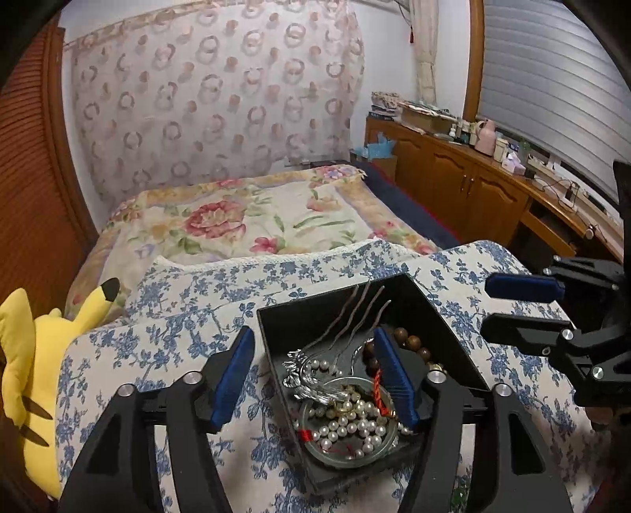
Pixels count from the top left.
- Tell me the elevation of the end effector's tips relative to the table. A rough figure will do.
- The drop is 8 centimetres.
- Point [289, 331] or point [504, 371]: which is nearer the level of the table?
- It's point [504, 371].
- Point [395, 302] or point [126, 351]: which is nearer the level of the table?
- It's point [126, 351].
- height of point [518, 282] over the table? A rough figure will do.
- Its height is 11 centimetres.
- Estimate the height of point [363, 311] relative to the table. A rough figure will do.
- Its height is 3 centimetres.
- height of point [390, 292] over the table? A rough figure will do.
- It's 4 centimetres up.
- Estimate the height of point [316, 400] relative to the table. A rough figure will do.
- It's 2 centimetres up.
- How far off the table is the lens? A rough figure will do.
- The camera is at 19 centimetres.
